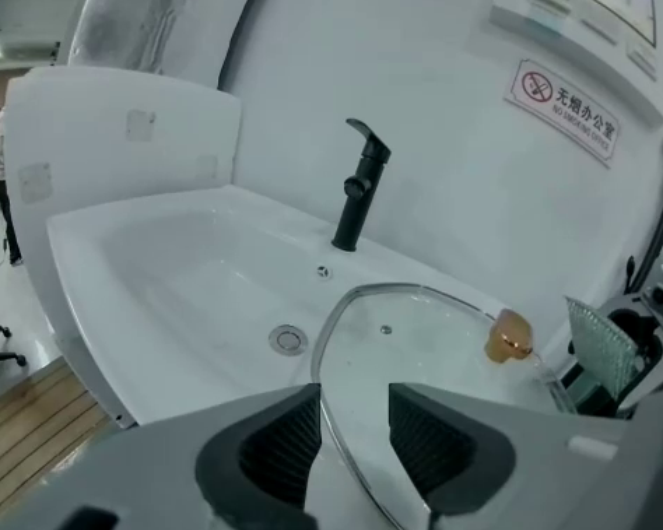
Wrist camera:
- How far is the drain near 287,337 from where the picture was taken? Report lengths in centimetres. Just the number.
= 32.8
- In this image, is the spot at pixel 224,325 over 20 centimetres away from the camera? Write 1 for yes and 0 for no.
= 1
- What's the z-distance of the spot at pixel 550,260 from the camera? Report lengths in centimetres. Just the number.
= 29.6
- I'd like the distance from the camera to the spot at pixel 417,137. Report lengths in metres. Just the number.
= 0.358
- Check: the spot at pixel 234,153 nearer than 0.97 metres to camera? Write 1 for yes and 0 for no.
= 1
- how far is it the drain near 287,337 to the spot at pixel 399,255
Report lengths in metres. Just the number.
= 0.258
